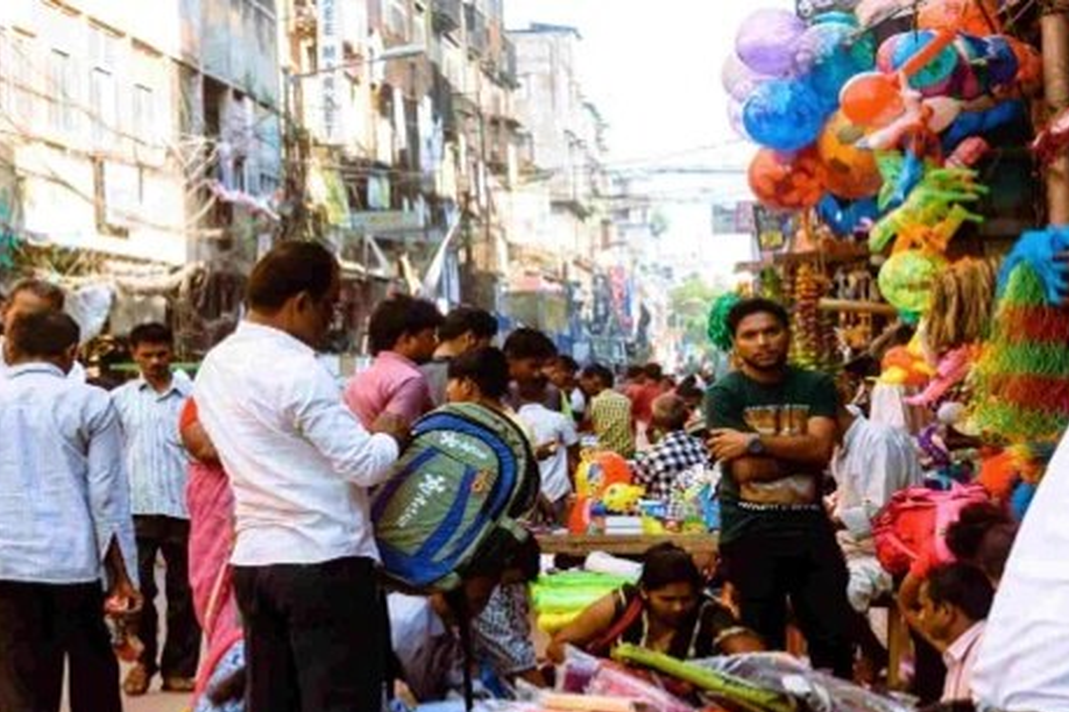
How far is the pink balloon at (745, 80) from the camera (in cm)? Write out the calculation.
Opposite edges: (730, 52), (768, 78)
Physical span ≈ 28.3 cm
Span in the image = √((768 - 730)² + (78 - 52)²) = 46 px
Focal length ≈ 2060 px
Depth = focal length · physical span / span in the image = 2060 · 28.3 / 46 = 1267.3 cm
